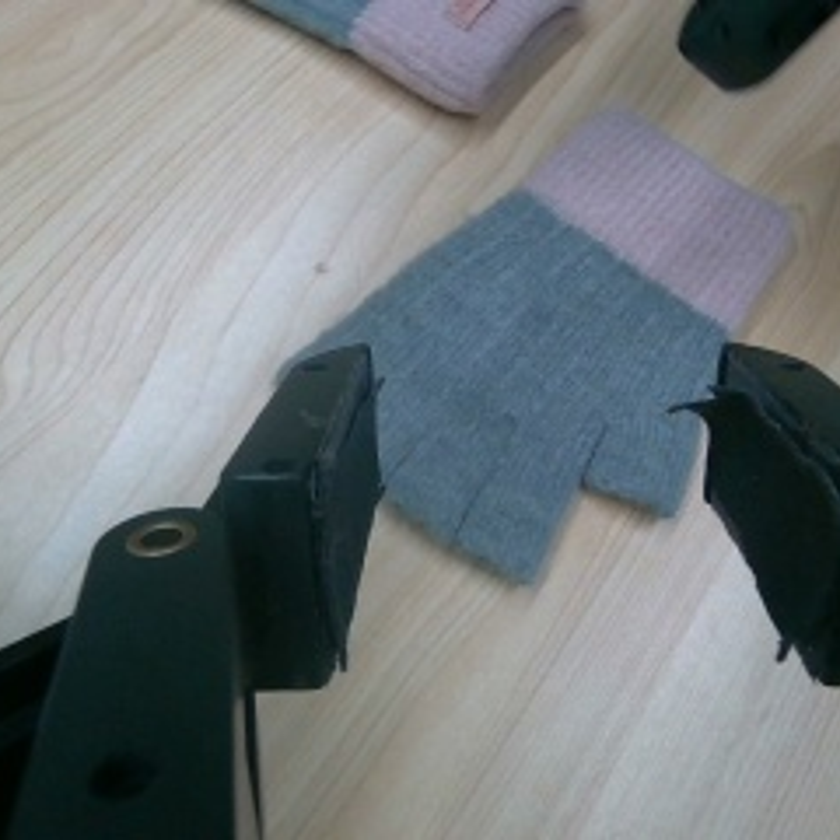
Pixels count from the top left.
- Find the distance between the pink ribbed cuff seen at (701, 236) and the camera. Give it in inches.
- The depth is 10.1 inches.
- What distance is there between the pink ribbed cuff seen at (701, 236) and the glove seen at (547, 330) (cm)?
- Straight line: 6.9 centimetres.
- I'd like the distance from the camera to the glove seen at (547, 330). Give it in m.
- 0.233 metres or so.
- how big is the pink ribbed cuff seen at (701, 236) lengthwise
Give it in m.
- Maybe 0.083 metres.
